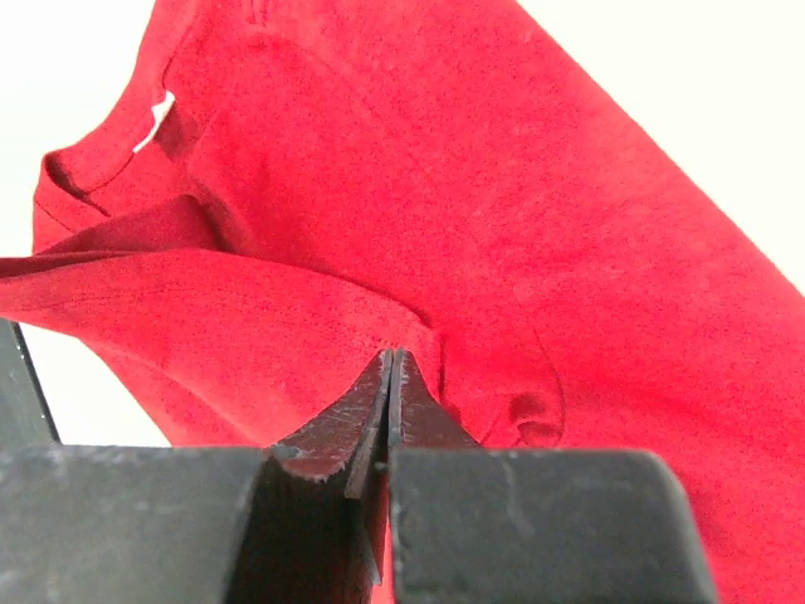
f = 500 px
Moving straight along its axis, the tool tip reaches the level of the red t-shirt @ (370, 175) after 89 mm.
The red t-shirt lies to the gripper's left.
